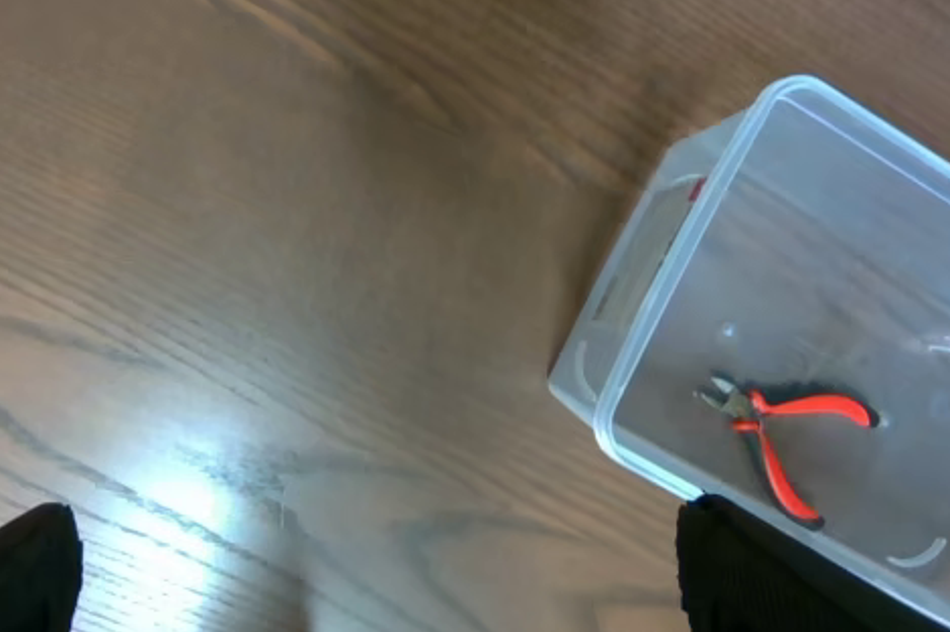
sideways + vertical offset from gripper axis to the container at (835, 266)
25.8 centimetres to the right / 8.3 centimetres down.
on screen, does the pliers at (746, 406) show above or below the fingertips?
Above.
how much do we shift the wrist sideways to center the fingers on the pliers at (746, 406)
20.3 centimetres to the right.
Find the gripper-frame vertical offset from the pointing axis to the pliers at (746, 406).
15.5 centimetres down.
